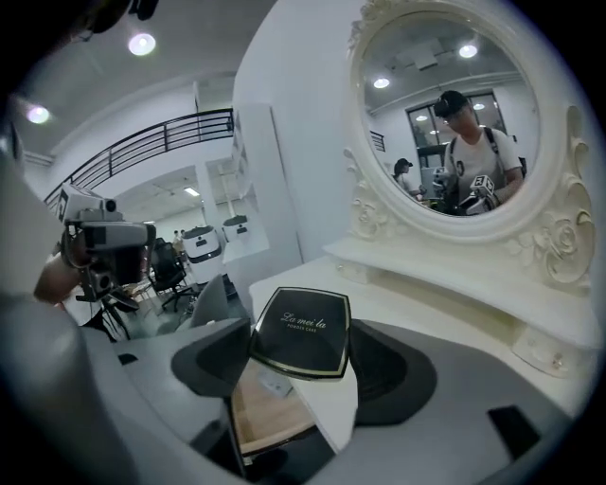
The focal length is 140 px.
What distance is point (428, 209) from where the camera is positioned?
0.915ft

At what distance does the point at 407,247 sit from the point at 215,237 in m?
2.394

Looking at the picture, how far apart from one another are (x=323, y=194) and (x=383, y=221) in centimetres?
37.3

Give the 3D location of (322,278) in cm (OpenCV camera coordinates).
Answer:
(7.9, 10.1, 50.2)

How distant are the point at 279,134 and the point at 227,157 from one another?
89.34 inches

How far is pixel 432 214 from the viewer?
266 millimetres

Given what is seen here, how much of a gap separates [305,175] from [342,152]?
1.133 feet

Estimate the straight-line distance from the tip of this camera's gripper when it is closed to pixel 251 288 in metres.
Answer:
0.475

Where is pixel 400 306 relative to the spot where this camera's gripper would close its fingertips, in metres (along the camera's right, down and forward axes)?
(0.245, 0.082, 0.181)

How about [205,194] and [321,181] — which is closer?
[321,181]

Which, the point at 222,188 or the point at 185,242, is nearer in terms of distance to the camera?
the point at 185,242

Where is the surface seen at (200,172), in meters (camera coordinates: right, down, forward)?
(-1.966, -1.514, 2.275)

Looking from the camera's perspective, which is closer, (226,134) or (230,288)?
(230,288)

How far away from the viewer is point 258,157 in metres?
0.910

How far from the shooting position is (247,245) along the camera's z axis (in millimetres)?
1329

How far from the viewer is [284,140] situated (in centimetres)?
85.5

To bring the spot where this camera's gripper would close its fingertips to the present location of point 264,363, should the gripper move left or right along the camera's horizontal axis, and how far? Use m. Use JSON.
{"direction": "left", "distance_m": 0.018}

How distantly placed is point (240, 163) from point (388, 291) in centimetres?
152.9

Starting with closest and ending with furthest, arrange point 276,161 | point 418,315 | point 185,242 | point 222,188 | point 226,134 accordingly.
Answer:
point 418,315
point 276,161
point 185,242
point 226,134
point 222,188

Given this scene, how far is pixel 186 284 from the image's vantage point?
2.104 meters

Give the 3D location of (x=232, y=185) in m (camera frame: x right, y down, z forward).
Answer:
(-1.865, -1.777, 3.520)

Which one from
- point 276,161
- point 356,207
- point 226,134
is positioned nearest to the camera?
point 356,207

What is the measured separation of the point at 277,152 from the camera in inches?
37.68

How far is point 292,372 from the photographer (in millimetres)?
78

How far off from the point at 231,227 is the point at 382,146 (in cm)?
229.8

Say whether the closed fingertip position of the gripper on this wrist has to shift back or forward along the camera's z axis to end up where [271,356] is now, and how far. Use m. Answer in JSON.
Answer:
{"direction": "back", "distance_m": 0.019}

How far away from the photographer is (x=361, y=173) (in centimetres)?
40.2
